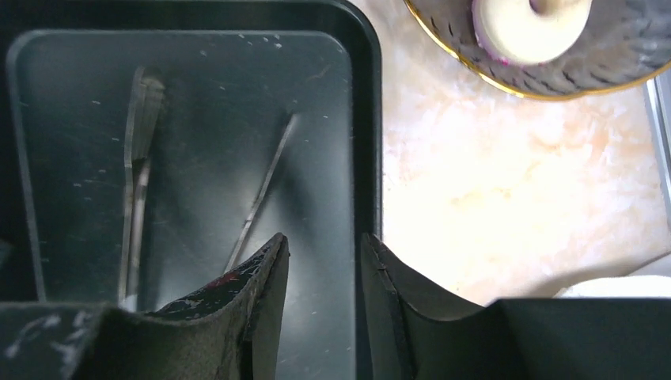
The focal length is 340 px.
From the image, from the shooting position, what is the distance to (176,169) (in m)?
0.225

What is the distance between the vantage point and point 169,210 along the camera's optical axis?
0.750 ft

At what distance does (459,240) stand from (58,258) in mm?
276

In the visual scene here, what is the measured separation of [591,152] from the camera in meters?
0.253

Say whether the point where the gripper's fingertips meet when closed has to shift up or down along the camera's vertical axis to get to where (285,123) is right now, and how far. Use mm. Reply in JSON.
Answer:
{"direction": "up", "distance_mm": 66}

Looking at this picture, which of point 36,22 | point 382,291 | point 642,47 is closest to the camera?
point 382,291

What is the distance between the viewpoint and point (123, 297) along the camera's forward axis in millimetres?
233

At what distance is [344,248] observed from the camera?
9.59 inches

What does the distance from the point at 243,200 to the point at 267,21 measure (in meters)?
0.116

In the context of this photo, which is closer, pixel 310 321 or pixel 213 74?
pixel 213 74

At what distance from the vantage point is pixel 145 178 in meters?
0.224

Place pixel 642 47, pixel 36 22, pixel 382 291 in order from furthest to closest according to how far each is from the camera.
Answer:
pixel 642 47
pixel 36 22
pixel 382 291

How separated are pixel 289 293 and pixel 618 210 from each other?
25.8 cm

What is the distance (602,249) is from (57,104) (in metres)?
0.400

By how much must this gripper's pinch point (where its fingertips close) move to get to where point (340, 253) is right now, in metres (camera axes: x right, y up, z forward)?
(0.007, -0.023, 0.095)

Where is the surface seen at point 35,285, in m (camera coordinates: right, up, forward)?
(-0.196, -0.061, 0.221)

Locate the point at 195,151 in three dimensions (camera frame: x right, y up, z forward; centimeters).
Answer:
(-9.2, 2.7, 22.5)

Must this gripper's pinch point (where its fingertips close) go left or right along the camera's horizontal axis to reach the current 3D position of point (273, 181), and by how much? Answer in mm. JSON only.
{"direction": "left", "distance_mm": 38}

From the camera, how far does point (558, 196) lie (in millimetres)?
254

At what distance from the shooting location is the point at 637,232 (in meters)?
0.265

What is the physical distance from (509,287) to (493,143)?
0.111 metres

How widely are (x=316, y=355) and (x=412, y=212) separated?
12.7cm

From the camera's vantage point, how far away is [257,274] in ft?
0.314

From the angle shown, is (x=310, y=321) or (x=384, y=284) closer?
(x=384, y=284)

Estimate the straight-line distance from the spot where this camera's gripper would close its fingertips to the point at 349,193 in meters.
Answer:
0.093

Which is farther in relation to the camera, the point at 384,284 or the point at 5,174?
the point at 5,174

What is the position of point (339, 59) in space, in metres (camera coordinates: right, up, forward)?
(0.003, 0.088, 0.227)
